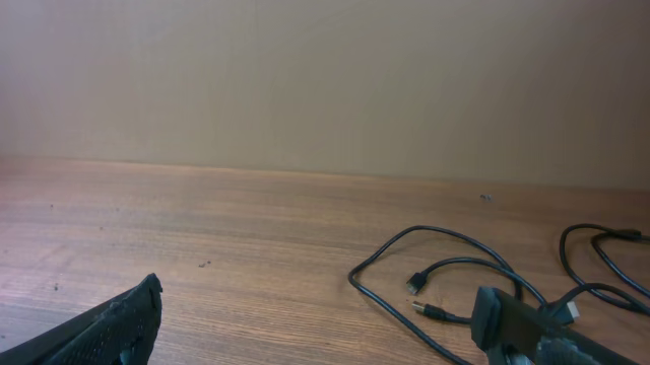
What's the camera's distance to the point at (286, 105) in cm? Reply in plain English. Looks like 60.0 centimeters.
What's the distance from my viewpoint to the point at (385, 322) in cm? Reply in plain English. Estimated at 31.7 centimeters.
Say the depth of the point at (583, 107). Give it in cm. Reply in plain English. It's 52.1 centimeters away.
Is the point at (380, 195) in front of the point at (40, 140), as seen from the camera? Yes.
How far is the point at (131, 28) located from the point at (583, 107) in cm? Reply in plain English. The distance is about 77.7 centimeters.
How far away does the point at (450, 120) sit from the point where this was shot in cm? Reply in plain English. Roughly 56.3 centimeters from the viewpoint.
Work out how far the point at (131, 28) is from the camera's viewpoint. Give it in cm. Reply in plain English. Estimated at 58.4 centimeters.
